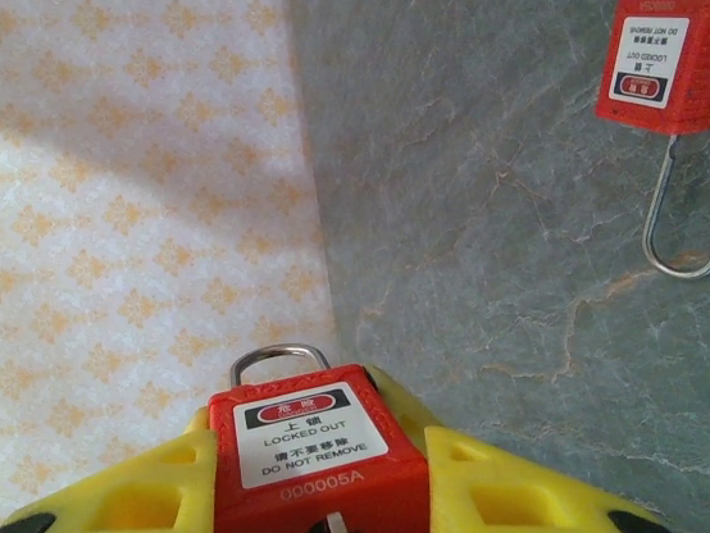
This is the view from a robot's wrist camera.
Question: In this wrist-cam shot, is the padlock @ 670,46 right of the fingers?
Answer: yes

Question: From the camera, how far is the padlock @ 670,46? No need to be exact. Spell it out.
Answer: one hundred seventy-five millimetres

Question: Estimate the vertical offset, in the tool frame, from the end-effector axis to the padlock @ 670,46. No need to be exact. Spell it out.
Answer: sixty-six millimetres up

